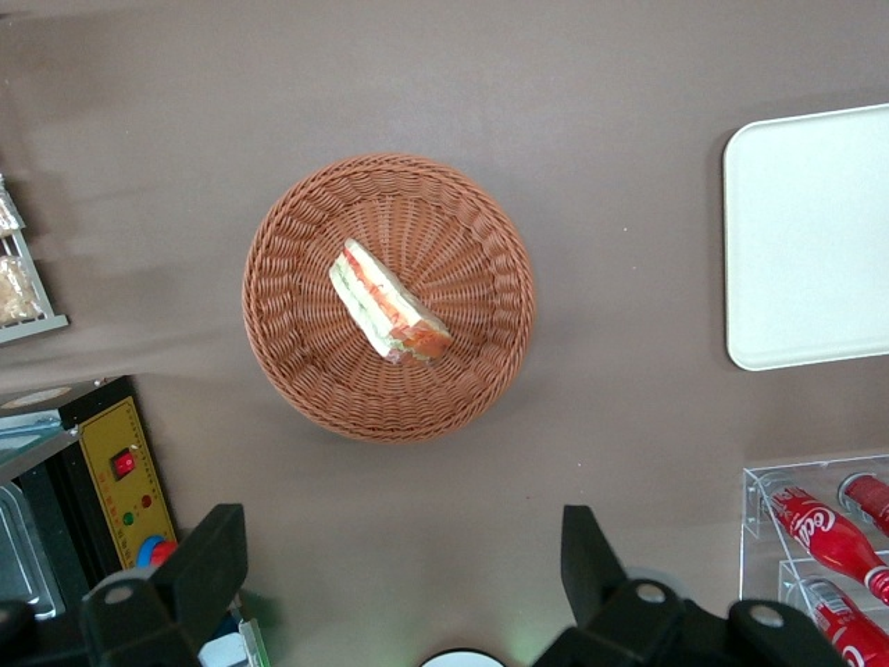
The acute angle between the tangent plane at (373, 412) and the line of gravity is 37 degrees.
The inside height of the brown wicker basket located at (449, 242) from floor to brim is 4.5cm.
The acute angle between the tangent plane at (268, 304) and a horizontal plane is 55 degrees.
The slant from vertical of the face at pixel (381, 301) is 43 degrees.
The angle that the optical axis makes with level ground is 78 degrees.
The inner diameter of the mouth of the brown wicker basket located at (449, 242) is 27.3cm.
